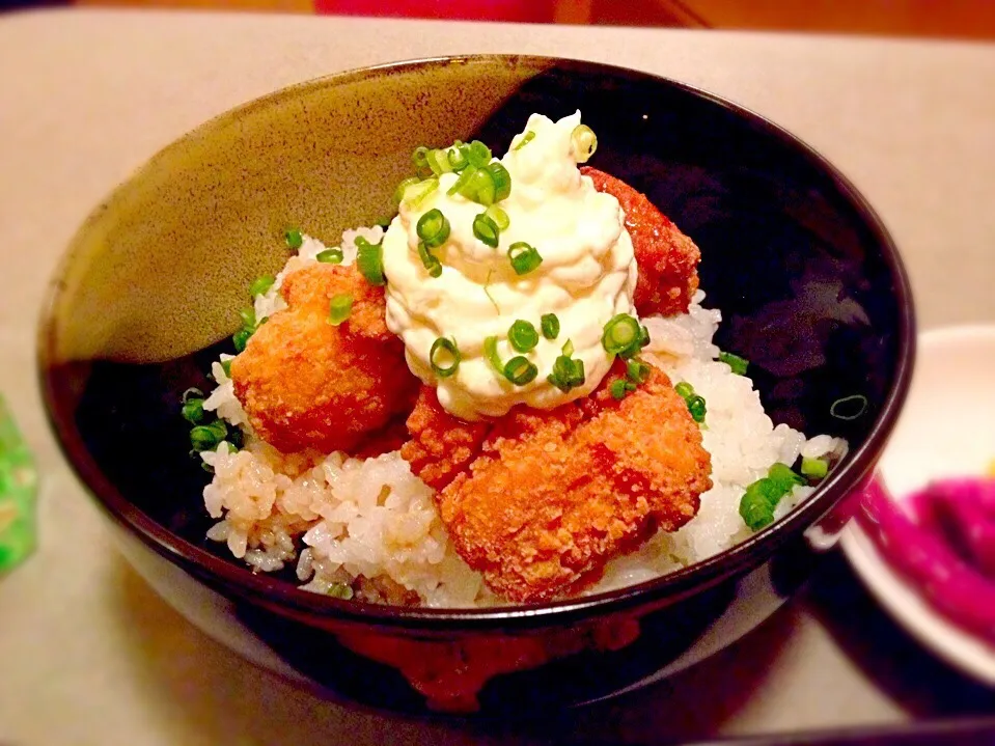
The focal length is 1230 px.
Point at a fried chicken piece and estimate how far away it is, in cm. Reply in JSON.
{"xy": [561, 482], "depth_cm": 22.1}
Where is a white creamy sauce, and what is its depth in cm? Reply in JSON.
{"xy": [505, 295], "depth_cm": 22.3}
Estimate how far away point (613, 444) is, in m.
0.223
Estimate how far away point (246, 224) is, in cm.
28.8
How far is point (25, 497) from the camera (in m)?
0.271
